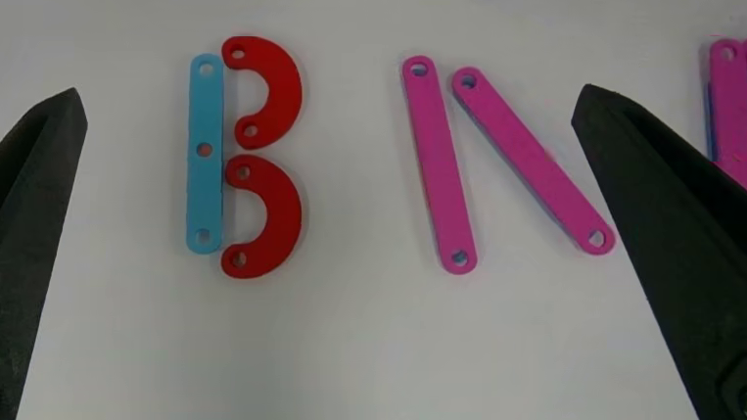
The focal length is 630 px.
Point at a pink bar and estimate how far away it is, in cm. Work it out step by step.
Position in the image: (570, 208)
Edges: (457, 72), (606, 251)
Size in pixels = sqrt((606 - 457)**2 + (251 - 72)**2) = 233 px
Physical size ~ 13.1 cm
Distance from the camera = focal length * physical size / size in pixels = 630 * 13.1 / 233 = 35.4 cm
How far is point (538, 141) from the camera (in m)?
0.365
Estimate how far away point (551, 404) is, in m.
0.333
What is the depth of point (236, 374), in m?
0.344
